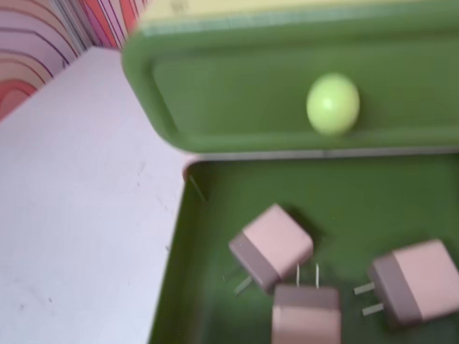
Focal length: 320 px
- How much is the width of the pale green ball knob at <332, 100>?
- Roughly 2.3 centimeters.
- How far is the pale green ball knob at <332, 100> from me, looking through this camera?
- I'd say 13.5 centimeters.
